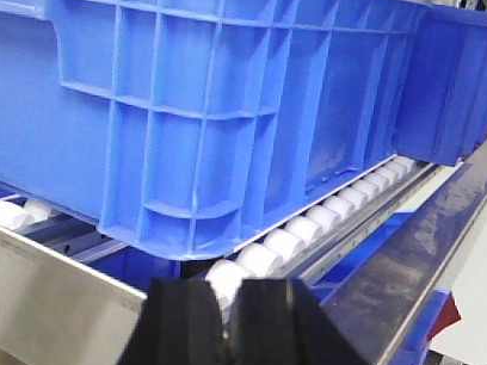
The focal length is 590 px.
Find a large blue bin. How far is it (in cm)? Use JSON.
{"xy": [468, 55], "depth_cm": 63.4}
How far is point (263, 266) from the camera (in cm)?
37.2
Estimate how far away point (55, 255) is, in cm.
28.6
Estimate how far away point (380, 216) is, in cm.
57.6
